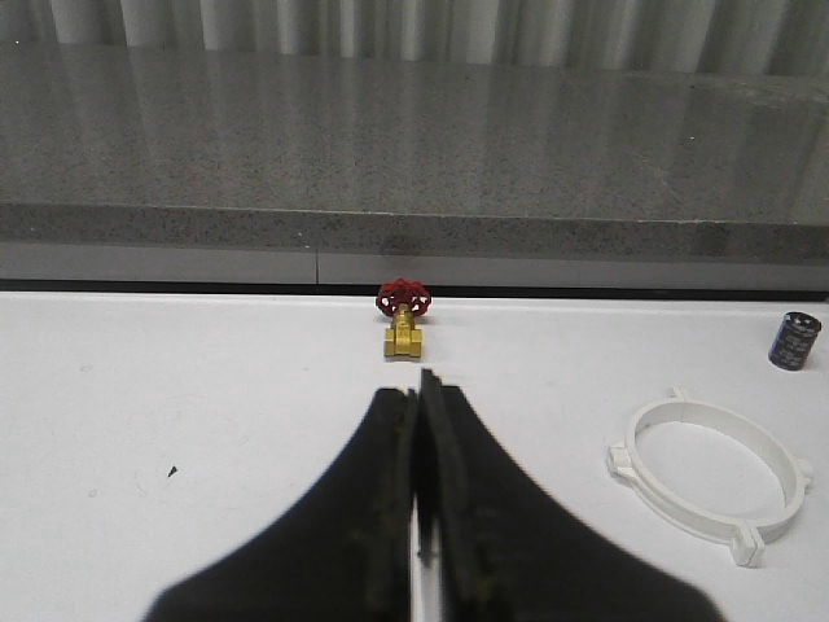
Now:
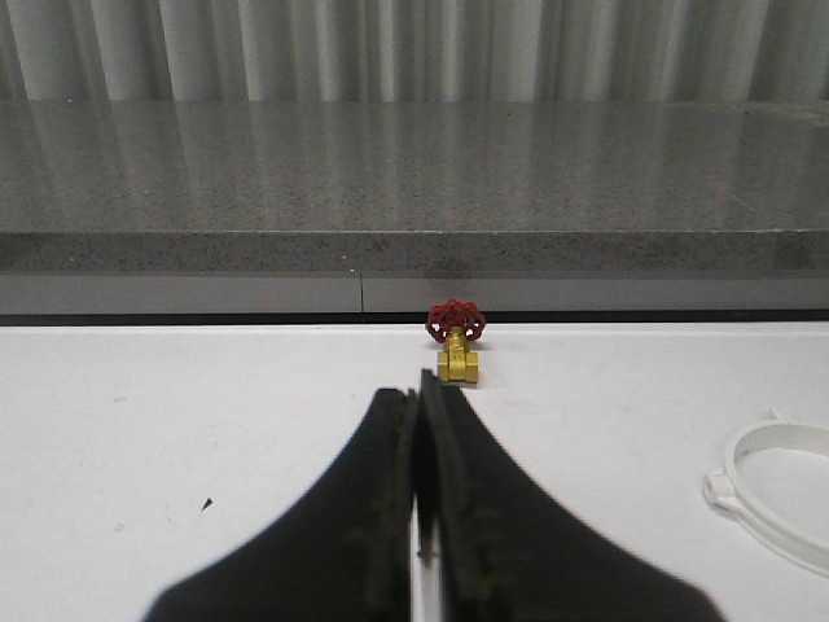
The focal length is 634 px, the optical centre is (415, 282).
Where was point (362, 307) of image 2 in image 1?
[316, 279]
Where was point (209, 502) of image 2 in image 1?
[174, 469]
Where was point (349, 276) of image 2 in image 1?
[304, 251]
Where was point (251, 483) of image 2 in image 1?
[213, 451]
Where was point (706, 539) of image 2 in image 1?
[605, 502]
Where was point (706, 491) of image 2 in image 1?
[609, 461]
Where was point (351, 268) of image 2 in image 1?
[307, 245]
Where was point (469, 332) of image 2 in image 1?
[415, 307]
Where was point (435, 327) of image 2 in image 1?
[385, 302]
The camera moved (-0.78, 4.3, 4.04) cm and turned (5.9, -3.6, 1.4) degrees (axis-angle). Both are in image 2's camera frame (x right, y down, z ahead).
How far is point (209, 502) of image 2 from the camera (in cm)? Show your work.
In image 1: (174, 469)
Lens distortion: small
Corrected for the turn = (174, 469) rotated by (-5.9, 3.6, -1.4) degrees = (216, 543)
Disparity in y = 543 − 502 = 41 px
Pixels from centre = 543 − 282 = 261 px
Depth = (focal length × move down − pixels from centre × move ahead) ÷ disparity = (634 × 4.3 − 261 × 4.04) ÷ 41 = (2726.2 − 1054.44) ÷ 41 = 1671.76 ÷ 41 = 40.8 cm
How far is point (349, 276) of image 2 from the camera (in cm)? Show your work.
In image 1: (304, 251)
Lens distortion: small
Corrected for the turn = (304, 251) rotated by (-5.9, 3.6, -1.4) degrees = (345, 319)
Disparity in y = 319 − 276 = 43 px
Pixels from centre = 319 − 282 = 37 px
Depth = (focal length × move down − pixels from centre × move ahead) ÷ disparity = (634 × 4.3 − 37 × 4.04) ÷ 43 = (2726.2 − 149.48) ÷ 43 = 2576.72 ÷ 43 = 59.9 cm
